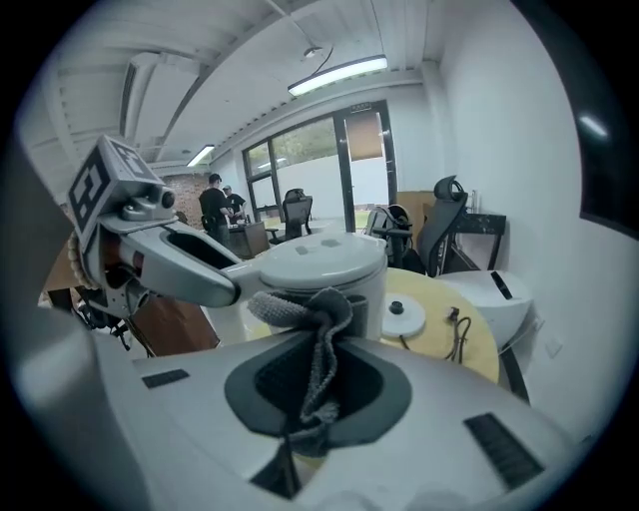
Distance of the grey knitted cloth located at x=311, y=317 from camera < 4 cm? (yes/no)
no
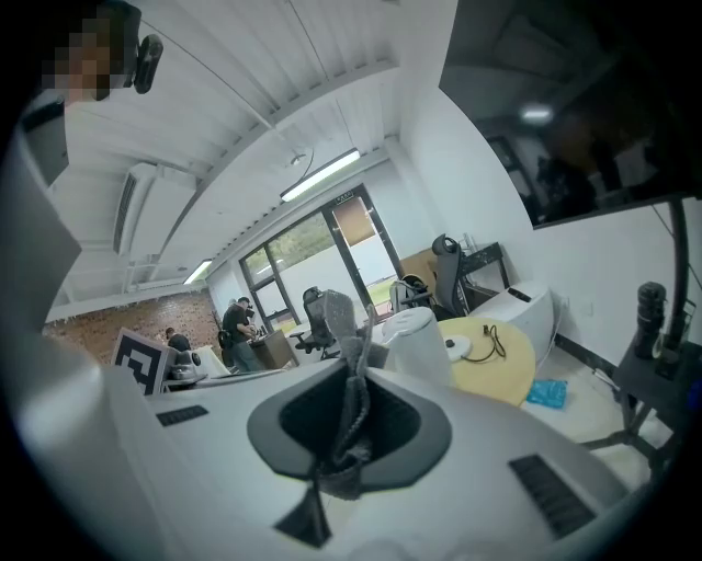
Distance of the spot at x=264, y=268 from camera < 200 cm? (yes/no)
no
